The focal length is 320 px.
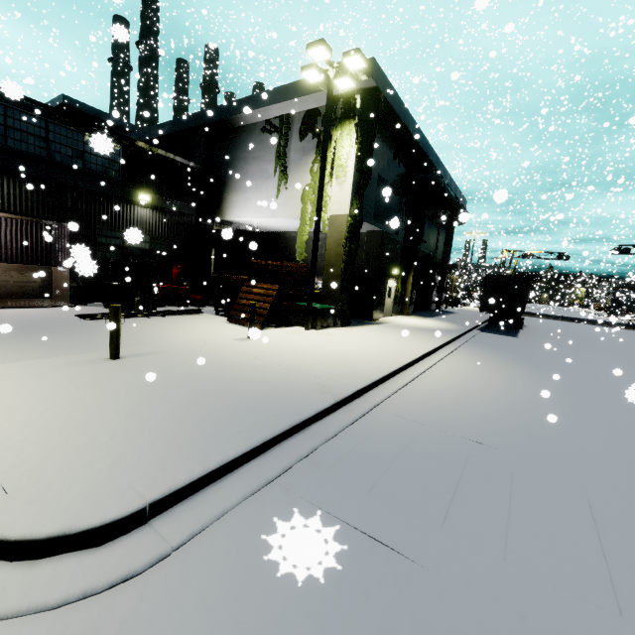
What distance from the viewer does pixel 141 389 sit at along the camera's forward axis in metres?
5.39

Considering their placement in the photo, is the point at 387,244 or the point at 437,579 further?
the point at 387,244

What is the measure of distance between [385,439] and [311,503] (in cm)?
196

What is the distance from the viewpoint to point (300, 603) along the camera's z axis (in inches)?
94.8

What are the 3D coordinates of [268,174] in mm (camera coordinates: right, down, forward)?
(-2562, -7479, 16562)

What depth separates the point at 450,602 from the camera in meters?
2.53

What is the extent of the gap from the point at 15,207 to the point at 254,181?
32.9 feet

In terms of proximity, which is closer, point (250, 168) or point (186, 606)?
point (186, 606)

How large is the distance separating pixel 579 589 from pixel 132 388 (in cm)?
613

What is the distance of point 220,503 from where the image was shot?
10.6 feet

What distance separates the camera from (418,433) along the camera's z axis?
5.38 m

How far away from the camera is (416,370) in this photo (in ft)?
29.8

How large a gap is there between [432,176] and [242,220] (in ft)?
38.8

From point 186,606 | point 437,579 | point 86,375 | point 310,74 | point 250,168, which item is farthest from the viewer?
point 250,168

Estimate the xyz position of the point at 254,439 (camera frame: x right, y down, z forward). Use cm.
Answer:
(-82, 158, 412)

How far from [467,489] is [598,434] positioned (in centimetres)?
414

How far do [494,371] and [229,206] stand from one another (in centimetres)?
1571

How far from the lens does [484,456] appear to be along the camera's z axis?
4.84 m

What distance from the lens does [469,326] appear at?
64.0 ft

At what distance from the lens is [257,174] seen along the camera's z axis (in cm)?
1698

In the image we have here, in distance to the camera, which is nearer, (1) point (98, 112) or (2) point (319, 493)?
(2) point (319, 493)

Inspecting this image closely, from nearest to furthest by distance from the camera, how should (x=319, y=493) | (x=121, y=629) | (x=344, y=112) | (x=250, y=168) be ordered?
(x=121, y=629) → (x=319, y=493) → (x=344, y=112) → (x=250, y=168)

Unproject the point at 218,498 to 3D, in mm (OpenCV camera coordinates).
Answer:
(-1028, 1885, 3305)
